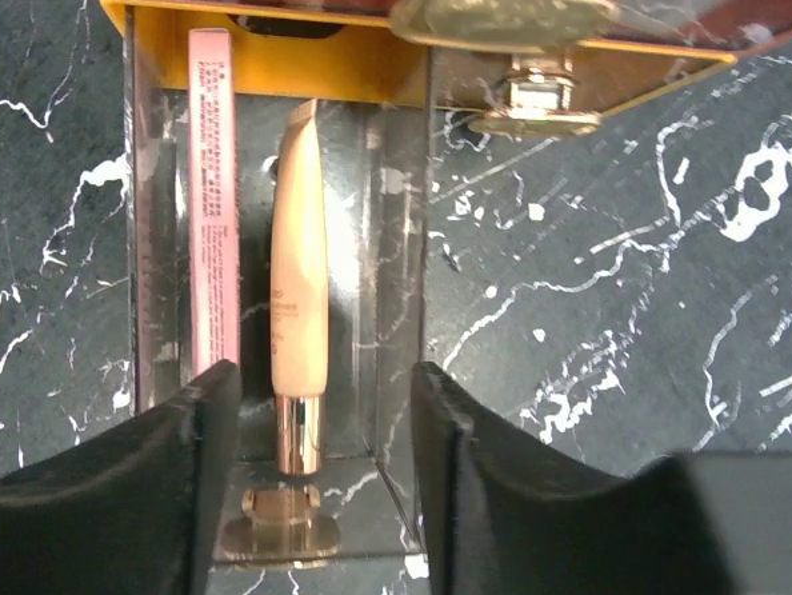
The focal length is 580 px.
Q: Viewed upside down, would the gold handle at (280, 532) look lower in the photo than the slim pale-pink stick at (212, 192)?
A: No.
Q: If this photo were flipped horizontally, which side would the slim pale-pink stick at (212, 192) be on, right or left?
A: Right.
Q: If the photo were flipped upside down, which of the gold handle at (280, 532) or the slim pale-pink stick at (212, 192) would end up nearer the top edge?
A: The gold handle.
